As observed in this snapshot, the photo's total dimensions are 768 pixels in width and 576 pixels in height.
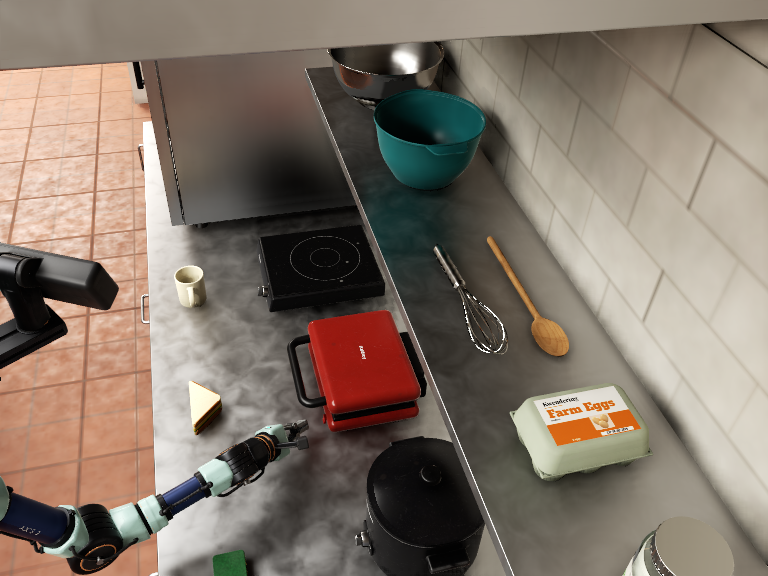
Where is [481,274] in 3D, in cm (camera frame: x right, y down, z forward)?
(16.6, -2.3, 122.0)

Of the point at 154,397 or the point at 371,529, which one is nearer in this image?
the point at 371,529

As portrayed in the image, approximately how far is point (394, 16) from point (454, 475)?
3.340ft

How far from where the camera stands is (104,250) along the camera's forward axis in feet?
11.768

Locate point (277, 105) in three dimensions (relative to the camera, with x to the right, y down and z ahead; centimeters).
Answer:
(-30.9, -52.9, 207.6)

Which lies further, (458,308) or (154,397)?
(154,397)

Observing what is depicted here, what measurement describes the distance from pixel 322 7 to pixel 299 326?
1.475m

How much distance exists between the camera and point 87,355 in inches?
120.54

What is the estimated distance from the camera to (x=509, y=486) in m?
0.911

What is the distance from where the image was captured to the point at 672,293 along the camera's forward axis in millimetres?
953

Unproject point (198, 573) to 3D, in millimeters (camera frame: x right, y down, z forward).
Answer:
(-380, 585, 1466)

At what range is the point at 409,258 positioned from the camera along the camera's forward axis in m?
1.244

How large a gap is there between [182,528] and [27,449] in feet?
4.847

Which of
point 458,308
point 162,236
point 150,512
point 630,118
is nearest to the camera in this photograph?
point 630,118

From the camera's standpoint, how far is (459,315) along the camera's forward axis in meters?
1.143

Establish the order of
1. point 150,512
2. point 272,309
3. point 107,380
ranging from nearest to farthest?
point 150,512 → point 272,309 → point 107,380

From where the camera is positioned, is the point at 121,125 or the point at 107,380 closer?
the point at 107,380

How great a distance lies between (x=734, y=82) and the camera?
2.593 feet

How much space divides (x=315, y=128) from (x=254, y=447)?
1.043 metres

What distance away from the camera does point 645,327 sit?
1025mm

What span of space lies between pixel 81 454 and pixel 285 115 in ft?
5.029

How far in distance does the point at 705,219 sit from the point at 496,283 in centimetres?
39.9

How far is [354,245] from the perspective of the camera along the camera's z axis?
2188 mm
